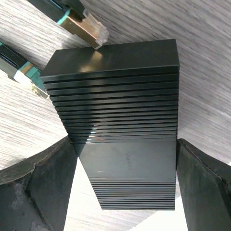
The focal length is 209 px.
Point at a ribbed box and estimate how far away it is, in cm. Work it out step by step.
Position in the image: (118, 125)
Edges: (63, 124), (177, 124)
Size in the image = 177 − 63 = 114 px
True size ≈ 6.7 cm
Depth = focal length × true size / size in the image = 209 × 6.7 / 114 = 12.3 cm
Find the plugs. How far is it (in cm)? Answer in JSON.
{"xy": [86, 26], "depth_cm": 10.4}
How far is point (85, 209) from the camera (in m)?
0.266
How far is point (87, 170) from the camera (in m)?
0.154
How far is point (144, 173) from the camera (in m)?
0.151
